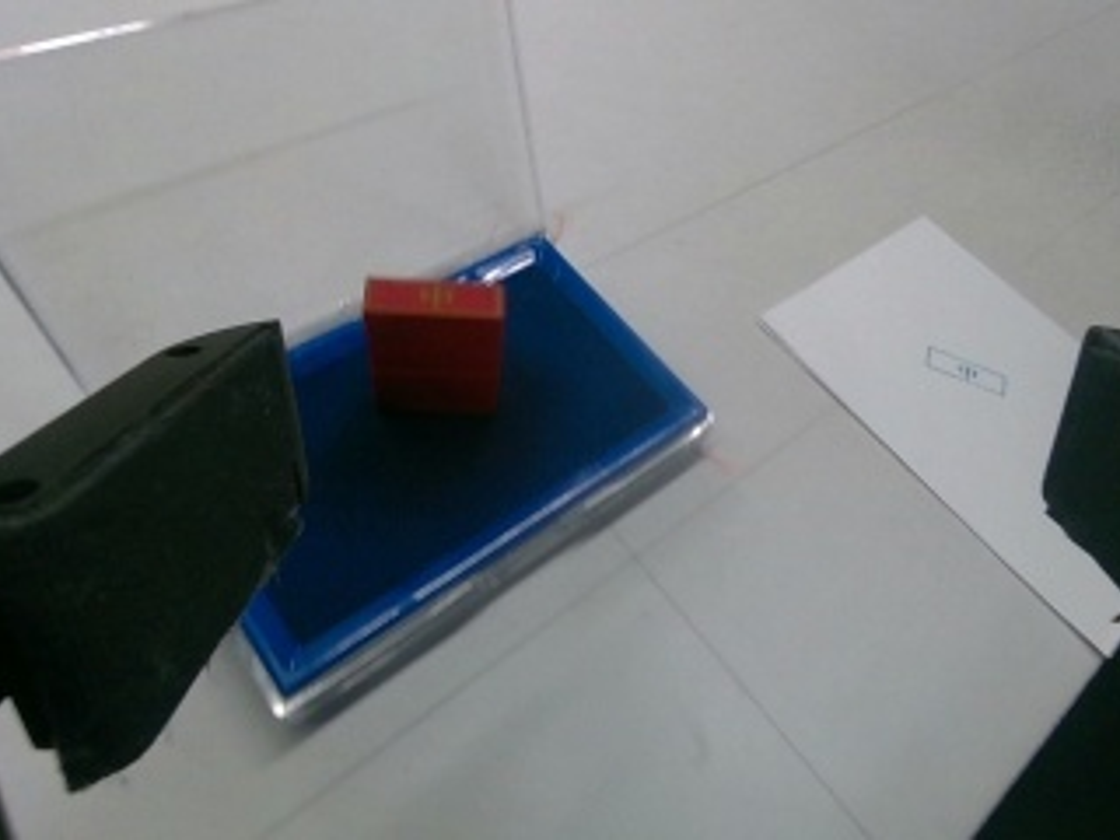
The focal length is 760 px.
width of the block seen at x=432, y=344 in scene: 33mm
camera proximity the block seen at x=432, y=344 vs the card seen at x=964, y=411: The block
